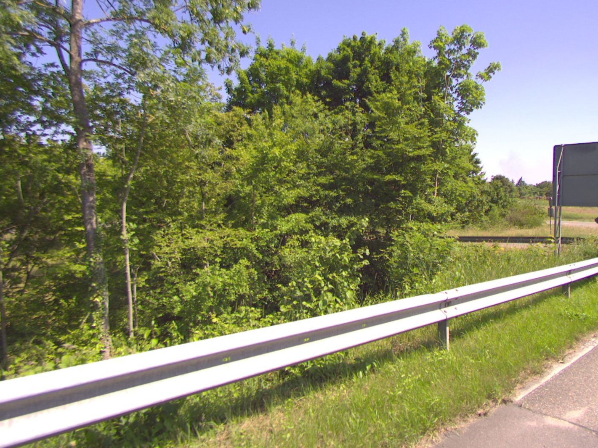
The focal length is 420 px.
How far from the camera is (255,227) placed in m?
10.6

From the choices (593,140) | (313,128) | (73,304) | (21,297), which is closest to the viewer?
(21,297)

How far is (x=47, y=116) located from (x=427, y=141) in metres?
10.1

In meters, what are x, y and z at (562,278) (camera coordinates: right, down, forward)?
(4.18, 0.83, 6.54)

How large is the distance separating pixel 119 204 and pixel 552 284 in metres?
7.81

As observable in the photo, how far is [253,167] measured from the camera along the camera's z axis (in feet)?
35.4

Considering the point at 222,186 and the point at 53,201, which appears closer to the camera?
the point at 53,201

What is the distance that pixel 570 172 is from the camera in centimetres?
1370

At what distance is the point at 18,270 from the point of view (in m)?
8.98

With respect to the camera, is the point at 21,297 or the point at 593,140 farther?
the point at 593,140

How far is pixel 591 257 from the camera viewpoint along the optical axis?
8.08m

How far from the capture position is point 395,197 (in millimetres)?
13725

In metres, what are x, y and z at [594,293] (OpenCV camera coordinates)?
(5.00, 1.14, 6.96)

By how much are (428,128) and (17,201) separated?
11233 mm

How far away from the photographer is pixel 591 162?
1324 cm

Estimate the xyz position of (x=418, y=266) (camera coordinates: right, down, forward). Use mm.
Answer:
(2874, 985, 9972)

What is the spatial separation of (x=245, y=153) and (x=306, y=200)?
3.82 meters

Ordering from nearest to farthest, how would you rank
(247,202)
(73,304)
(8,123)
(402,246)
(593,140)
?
1. (8,123)
2. (247,202)
3. (402,246)
4. (593,140)
5. (73,304)

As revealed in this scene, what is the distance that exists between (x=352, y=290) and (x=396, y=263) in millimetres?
5313

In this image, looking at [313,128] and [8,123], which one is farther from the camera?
[313,128]

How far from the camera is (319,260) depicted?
24.6 feet

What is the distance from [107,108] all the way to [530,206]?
2442 inches

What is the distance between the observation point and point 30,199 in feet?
27.9
